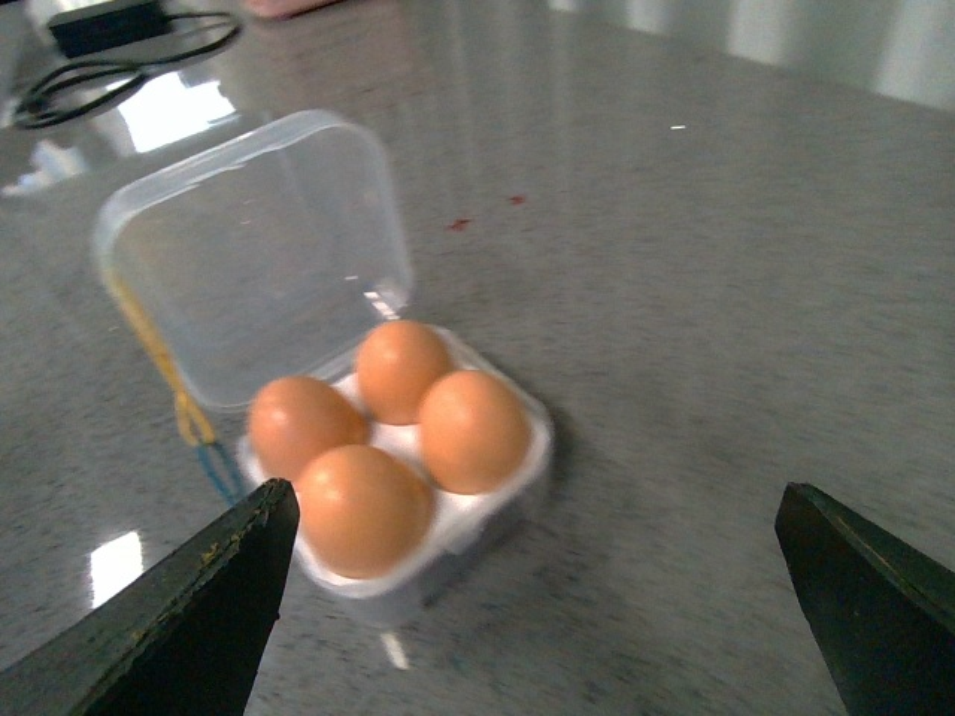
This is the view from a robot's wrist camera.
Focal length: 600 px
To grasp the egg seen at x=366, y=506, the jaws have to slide left.
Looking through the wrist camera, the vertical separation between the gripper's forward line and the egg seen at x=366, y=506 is 57mm down.
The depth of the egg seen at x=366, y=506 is 179mm.
